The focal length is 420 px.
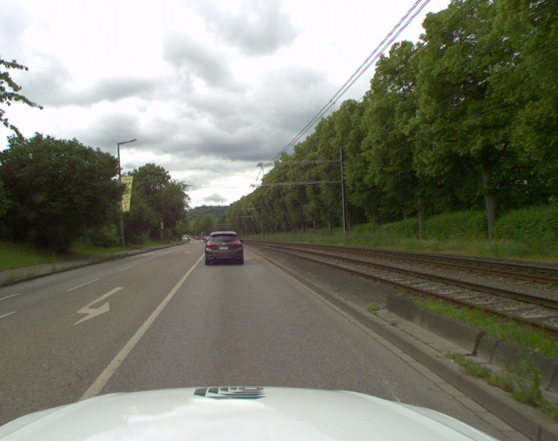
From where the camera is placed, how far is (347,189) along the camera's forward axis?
143 ft

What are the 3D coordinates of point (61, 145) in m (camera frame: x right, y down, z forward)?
(-14.00, -4.73, 25.51)

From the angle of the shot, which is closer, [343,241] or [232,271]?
[232,271]

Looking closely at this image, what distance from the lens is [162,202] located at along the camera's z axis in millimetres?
74107

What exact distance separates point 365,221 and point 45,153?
108ft

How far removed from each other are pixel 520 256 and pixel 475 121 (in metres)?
7.83

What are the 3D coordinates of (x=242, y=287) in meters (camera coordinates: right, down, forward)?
(-1.03, 1.73, 10.97)

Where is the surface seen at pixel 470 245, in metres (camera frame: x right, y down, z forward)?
(8.81, 1.19, 21.45)

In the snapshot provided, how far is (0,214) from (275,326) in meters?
22.5

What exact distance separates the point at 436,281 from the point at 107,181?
71.8 ft

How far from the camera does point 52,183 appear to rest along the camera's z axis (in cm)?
2464

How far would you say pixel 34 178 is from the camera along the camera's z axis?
2477 cm

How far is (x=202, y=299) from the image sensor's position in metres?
9.15

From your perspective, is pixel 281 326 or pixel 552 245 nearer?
pixel 281 326

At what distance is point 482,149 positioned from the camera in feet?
69.3

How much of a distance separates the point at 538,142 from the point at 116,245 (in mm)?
38863

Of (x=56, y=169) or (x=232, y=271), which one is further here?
(x=56, y=169)

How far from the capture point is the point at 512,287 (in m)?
10.4

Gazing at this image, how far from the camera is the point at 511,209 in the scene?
77.8 feet

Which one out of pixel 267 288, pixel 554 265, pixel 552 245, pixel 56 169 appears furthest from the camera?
pixel 56 169

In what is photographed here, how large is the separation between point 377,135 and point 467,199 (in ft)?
22.4

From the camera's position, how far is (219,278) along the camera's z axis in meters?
13.1

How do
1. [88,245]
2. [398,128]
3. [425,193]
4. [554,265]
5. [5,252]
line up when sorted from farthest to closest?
[88,245], [425,193], [398,128], [5,252], [554,265]
